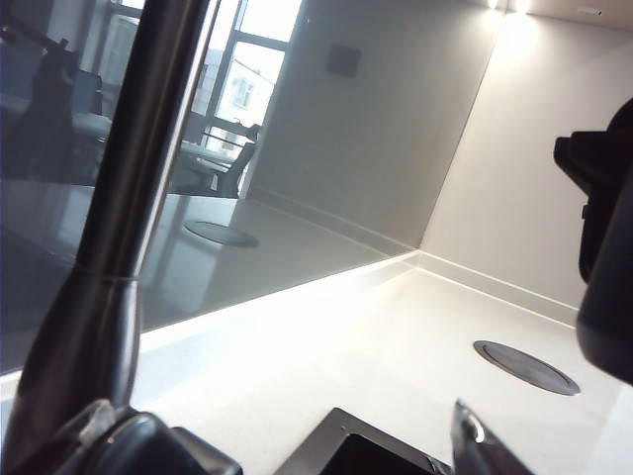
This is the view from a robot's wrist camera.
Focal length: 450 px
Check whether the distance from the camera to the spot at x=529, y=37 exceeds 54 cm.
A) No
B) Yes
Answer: B
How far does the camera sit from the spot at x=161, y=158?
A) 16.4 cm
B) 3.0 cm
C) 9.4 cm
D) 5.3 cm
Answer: A
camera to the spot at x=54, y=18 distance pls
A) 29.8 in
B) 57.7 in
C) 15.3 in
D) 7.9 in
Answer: D
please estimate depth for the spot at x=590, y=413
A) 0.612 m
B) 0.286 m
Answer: A
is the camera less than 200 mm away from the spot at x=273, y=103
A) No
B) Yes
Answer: A
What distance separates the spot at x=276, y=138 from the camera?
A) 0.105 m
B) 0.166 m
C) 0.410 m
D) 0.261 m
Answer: C
